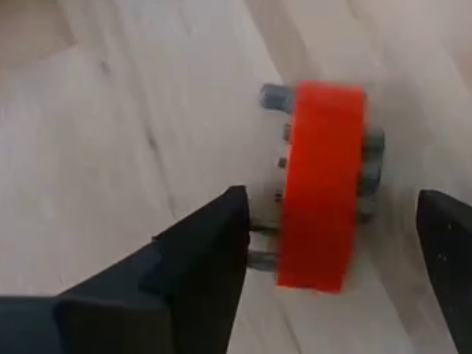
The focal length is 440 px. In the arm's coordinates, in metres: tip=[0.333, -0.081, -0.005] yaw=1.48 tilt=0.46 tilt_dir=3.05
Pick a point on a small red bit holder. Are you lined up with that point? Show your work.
Small red bit holder: pixel (321, 185)
Spot straight below the gripper: (340, 208)
Gap right in the image ≈ -0.005 m
Gap up in the image ≈ 0.006 m
Image right, in the arm's axes = (cos(yaw), sin(yaw)) = (cos(1.48), sin(1.48)) = (0.091, 0.996)
Image up, in the arm's axes = (-sin(yaw), cos(yaw)) = (-0.996, 0.091)
Move = gap right × image right + gap up × image up = -0.005 × (0.091, 0.996) + 0.006 × (-0.996, 0.091) = (-0.006, -0.004) m
New position = tip + move = (0.333, -0.081) + (-0.006, -0.004) = (0.327, -0.085) m
Distance to move = √((-0.006)² + (-0.004)²) = 0.007 m
Lined up (within 0.02 m)? 0.007 < 0.02, so yes
